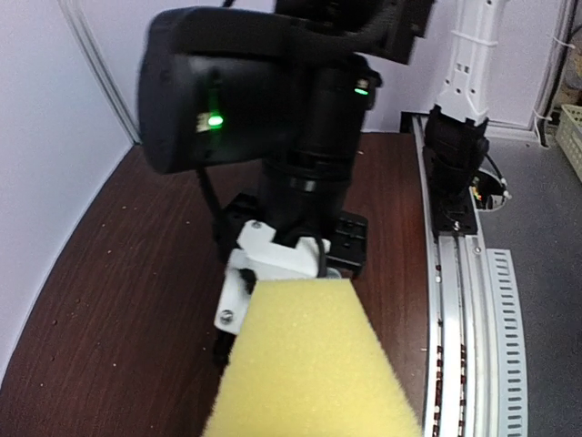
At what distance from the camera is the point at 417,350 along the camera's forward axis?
0.321m

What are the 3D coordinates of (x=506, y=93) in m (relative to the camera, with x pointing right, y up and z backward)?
(0.427, 0.276, -0.491)

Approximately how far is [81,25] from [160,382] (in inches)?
31.01

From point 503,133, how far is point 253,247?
610mm

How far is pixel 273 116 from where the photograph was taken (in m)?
0.125

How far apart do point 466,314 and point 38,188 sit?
80.6cm

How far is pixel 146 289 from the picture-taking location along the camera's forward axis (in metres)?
0.435

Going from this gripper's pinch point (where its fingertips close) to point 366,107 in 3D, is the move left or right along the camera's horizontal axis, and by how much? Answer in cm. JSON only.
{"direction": "right", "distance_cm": 3.7}

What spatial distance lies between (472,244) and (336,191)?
12.13 inches

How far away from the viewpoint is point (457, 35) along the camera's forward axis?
26.9 cm

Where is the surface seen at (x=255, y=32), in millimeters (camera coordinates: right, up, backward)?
(-17, 77, -104)

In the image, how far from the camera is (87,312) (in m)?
0.423

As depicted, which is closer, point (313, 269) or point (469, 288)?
point (313, 269)

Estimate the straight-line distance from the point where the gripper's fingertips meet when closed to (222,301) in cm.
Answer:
6.9

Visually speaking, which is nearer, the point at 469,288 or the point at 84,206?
the point at 469,288

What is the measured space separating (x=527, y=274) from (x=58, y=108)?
943mm

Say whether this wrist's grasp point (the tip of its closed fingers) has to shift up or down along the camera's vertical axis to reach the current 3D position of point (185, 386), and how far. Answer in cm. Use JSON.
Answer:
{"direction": "down", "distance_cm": 14.7}

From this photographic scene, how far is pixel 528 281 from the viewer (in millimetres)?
333

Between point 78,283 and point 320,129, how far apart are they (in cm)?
54.9

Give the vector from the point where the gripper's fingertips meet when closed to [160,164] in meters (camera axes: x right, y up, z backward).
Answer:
(-0.059, 0.080, -0.025)

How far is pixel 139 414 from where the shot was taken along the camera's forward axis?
12.32 inches

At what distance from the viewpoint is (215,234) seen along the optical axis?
0.646 feet

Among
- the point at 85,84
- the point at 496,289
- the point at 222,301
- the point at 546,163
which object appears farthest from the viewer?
the point at 85,84

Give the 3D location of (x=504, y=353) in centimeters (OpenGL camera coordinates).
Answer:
(24.5, -15.0, -28.9)

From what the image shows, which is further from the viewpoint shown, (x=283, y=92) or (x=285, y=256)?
(x=285, y=256)

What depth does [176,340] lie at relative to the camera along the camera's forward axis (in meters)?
0.375

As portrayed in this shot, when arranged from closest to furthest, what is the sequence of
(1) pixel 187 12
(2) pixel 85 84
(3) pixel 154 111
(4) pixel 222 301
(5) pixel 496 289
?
(1) pixel 187 12
(3) pixel 154 111
(4) pixel 222 301
(5) pixel 496 289
(2) pixel 85 84
